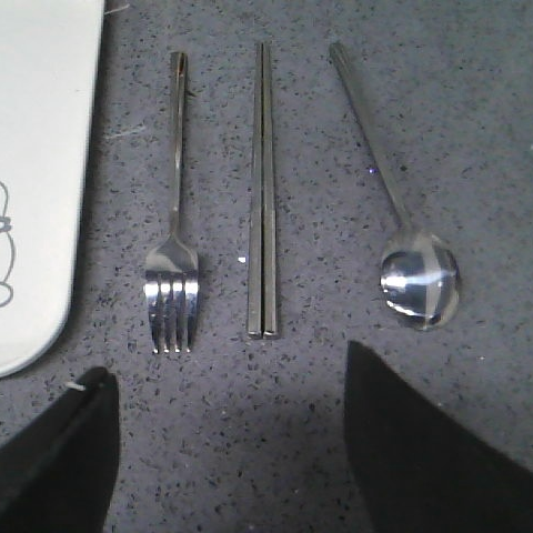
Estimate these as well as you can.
Give me the side offset to the fork located at (172, 261), measured from the fingertips.
Answer: Approximately 2.8 centimetres left.
What's the approach distance from the fingertips to the fork located at (172, 261)?
Answer: 13.8 centimetres from the fingertips.
